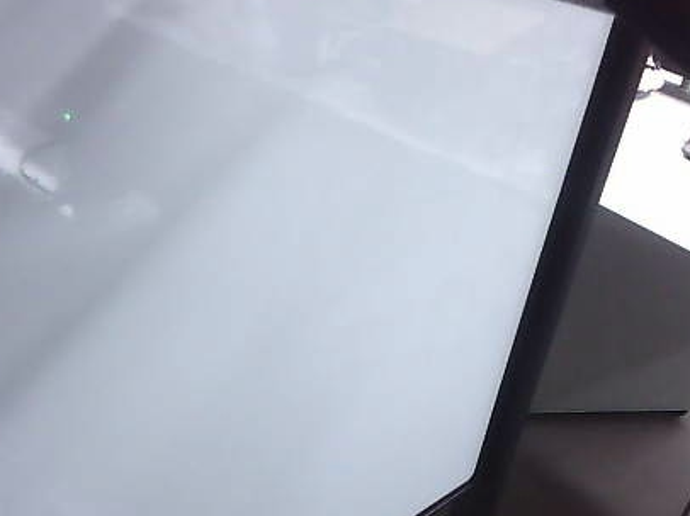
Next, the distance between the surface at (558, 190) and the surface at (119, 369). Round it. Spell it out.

Thirty-seven centimetres

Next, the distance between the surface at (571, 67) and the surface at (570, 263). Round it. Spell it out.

Seventeen centimetres

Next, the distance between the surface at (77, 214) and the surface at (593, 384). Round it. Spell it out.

One hundred seventy-eight centimetres

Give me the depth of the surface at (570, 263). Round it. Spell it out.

Sixty-three centimetres

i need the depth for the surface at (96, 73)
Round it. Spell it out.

Thirty centimetres

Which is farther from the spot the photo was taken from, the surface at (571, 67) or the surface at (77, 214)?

The surface at (571, 67)

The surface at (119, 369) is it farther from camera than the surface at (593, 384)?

No

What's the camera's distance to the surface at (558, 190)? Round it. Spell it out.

Fifty-nine centimetres

